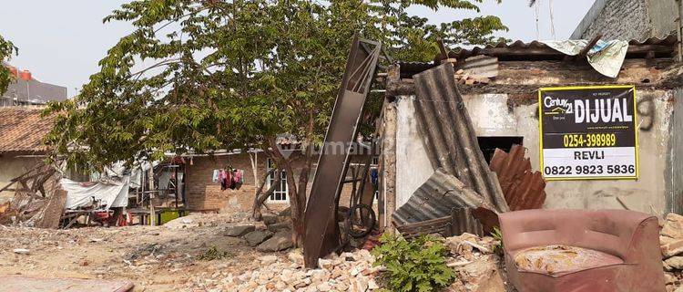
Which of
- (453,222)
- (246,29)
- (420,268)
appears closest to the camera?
(420,268)

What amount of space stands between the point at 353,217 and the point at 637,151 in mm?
5425

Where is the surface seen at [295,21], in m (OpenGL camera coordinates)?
(-0.91, 2.47, -9.93)

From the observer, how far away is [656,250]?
4359 mm

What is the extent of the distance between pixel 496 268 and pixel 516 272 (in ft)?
2.92

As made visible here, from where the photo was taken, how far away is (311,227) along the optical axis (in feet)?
23.7

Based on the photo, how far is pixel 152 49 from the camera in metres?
8.17

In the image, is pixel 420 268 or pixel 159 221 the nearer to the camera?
pixel 420 268

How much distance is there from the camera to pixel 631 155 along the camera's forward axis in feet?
22.5

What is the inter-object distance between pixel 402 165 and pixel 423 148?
15.3 inches

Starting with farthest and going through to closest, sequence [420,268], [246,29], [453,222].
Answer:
1. [246,29]
2. [453,222]
3. [420,268]

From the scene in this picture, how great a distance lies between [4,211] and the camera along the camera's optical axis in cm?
1395

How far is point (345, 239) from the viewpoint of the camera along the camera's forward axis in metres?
8.53

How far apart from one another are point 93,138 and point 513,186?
20.8 feet

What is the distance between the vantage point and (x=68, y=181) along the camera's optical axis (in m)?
15.5

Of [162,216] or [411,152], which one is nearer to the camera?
[411,152]

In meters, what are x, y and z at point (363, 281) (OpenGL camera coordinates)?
(0.26, -1.59, -5.86)

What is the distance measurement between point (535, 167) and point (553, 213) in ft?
5.97

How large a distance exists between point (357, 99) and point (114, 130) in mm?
3711

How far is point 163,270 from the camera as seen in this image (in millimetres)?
8758

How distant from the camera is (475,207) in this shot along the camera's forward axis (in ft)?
20.4

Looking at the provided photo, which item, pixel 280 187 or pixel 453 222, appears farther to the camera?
pixel 280 187

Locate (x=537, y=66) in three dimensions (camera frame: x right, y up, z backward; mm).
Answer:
(2836, 1152, -7219)
